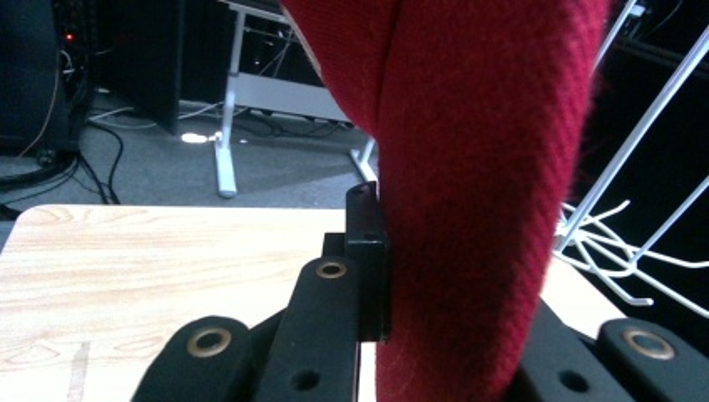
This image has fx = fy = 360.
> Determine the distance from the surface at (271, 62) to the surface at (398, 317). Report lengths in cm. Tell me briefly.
Just about 183.3 cm.
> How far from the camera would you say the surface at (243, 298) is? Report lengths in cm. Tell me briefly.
Looks like 38.5 cm.
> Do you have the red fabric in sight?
yes
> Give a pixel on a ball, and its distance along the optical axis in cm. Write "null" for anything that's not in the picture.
null
